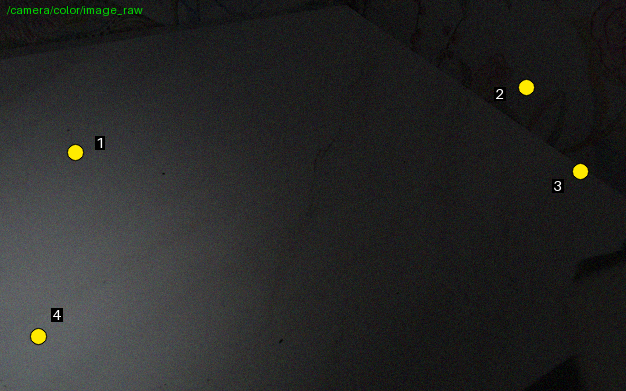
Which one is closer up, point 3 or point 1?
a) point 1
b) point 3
a

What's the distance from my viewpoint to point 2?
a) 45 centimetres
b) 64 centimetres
b

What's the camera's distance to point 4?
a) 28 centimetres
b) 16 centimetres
a

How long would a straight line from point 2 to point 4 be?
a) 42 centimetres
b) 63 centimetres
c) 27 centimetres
b

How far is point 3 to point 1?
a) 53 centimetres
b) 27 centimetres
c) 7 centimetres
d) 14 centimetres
a

